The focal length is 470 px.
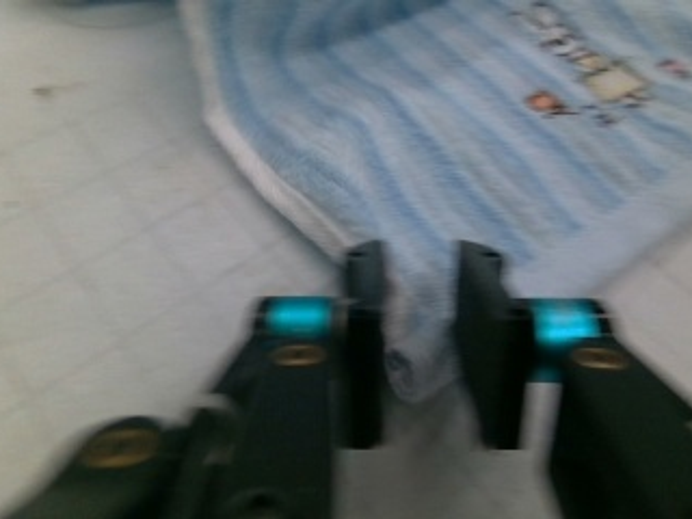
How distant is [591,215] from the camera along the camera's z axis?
0.129m

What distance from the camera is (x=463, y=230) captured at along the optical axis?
121mm

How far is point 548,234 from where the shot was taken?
0.411 feet

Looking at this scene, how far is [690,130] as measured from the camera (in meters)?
0.145

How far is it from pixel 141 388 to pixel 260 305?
4.0 centimetres

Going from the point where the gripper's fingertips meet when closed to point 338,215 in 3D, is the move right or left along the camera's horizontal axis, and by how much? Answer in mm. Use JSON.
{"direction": "left", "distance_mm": 19}

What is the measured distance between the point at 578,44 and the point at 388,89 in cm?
7.7

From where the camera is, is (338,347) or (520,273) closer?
(338,347)

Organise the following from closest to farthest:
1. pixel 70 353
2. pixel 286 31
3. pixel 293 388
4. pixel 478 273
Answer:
pixel 293 388, pixel 478 273, pixel 70 353, pixel 286 31

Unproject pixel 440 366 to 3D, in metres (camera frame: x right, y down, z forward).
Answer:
(0.018, 0.021, 0.090)

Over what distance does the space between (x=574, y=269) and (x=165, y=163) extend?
115mm

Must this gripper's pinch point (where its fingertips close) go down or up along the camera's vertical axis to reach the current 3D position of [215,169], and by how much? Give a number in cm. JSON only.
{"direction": "up", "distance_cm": 3.1}

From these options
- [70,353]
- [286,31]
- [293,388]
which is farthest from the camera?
[286,31]

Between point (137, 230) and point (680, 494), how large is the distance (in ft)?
0.393

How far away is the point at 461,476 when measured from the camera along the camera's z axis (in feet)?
0.308

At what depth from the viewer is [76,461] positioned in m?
0.054

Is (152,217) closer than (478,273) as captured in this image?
No

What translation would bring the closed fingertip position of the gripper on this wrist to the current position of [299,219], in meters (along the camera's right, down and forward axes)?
(-0.029, -0.017, 0.014)

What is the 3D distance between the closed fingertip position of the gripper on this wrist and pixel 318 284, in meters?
0.024

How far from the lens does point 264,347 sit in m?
0.072

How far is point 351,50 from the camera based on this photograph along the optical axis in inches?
6.20

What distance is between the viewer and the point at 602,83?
0.156 m

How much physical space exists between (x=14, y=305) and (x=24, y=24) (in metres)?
0.110

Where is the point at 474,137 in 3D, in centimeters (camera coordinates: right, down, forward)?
(4.0, -3.7, 14.1)

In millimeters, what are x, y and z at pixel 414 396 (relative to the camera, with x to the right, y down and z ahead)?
(13, 26, 89)

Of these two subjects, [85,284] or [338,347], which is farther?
[85,284]

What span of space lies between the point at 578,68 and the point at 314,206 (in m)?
0.110
